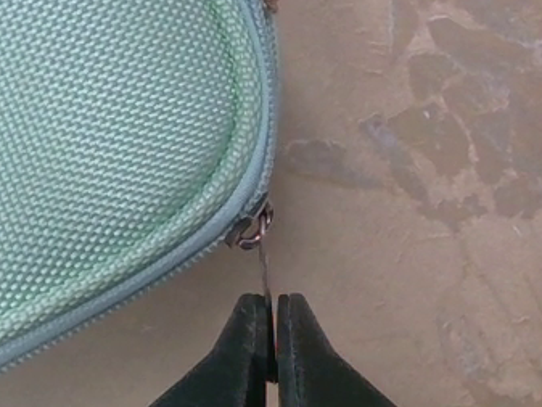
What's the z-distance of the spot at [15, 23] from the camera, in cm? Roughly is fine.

Depth: 13 centimetres.

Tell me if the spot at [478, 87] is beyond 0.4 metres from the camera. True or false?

false

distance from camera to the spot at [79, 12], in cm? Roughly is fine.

About 13 centimetres.

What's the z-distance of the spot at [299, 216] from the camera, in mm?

About 223 millimetres.

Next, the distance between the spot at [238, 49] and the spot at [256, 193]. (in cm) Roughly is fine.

About 3 centimetres, straight-line.

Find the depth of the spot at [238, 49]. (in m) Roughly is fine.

Around 0.13 metres.

